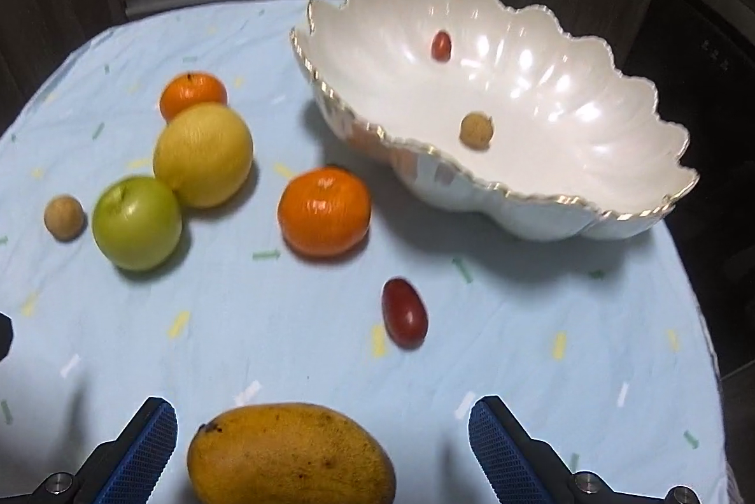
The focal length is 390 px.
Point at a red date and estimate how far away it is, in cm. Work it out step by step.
Pixel: (406, 321)
Edges: (396, 277), (412, 348)
Size in pixels = √((412 - 396)² + (348 - 277)²) = 73 px
Real size ≈ 3.4 cm
Distance = focal length · real size / size in pixels = 390 · 3.4 / 73 = 18.2 cm
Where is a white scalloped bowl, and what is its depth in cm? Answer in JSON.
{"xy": [583, 157], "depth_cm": 23.9}
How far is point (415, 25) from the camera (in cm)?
28.4
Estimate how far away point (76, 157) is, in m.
0.239
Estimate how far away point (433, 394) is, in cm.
16.7
